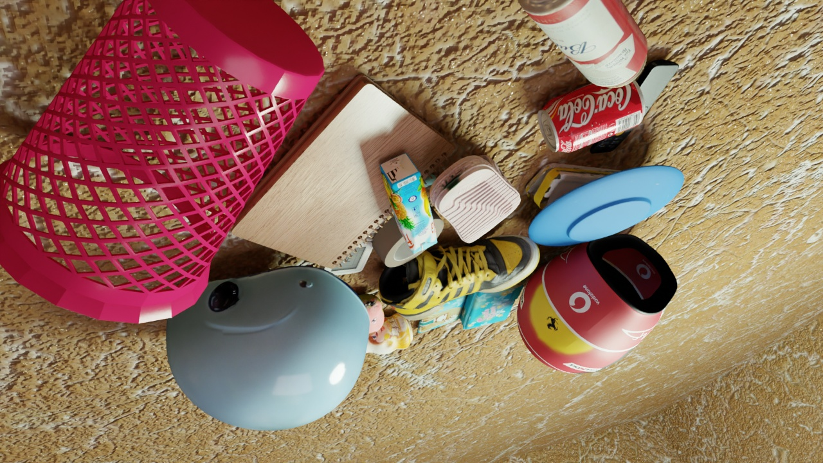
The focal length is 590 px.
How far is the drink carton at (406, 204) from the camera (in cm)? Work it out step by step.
Edges: (395, 157), (425, 250)
Real span across the view ≈ 10.9 cm
Apparent span = sqrt((425 - 395)^2 + (250 - 157)^2) = 98 px
Distance = focal length * real span / apparent span = 590 * 10.9 / 98 = 65.6 cm
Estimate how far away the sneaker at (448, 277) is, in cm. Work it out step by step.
Edges: (381, 300), (537, 245)
Real span across the view ≈ 23.9 cm
Apparent span = sqrt((537 - 381)^2 + (300 - 245)^2) = 165 px
Distance = focal length * real span / apparent span = 590 * 23.9 / 165 = 85.5 cm
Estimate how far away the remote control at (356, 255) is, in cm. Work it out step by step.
Edges: (326, 270), (377, 231)
Real span across the view ≈ 8.3 cm
Apparent span = sqrt((377 - 326)^2 + (270 - 231)^2) = 64 px
Distance = focal length * real span / apparent span = 590 * 8.3 / 64 = 76.5 cm
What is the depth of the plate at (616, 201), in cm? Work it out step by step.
Edges: (529, 238), (680, 171)
Real span across the view ≈ 23.5 cm
Apparent span = sqrt((680 - 529)^2 + (238 - 171)^2) = 165 px
Distance = focal length * real span / apparent span = 590 * 23.5 / 165 = 84.0 cm
